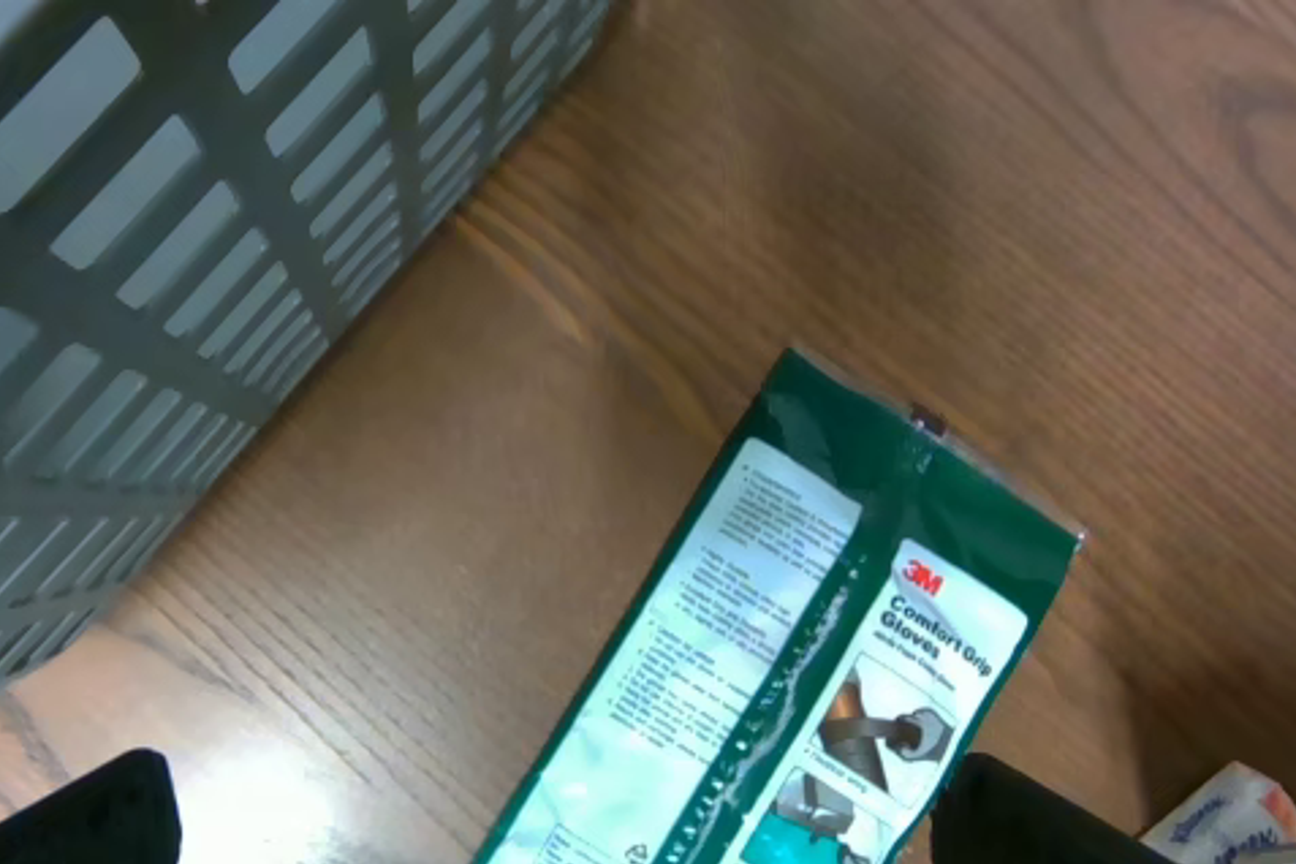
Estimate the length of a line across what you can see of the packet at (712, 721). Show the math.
True size ≈ 12.8 cm
Opposite edges: (602, 655), (902, 837)
Size in the image = √((902 - 602)² + (837 - 655)²) = 351 px
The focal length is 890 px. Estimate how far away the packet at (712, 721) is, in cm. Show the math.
Distance = focal length · true size / size in the image = 890 · 12.8 / 351 = 32.5 cm
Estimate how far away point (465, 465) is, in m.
0.339
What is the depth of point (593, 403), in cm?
34.4
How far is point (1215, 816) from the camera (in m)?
0.326
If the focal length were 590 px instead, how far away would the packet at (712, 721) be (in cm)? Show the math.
Distance = focal length · true size / size in the image = 590 · 12.8 / 351 = 21.5 cm
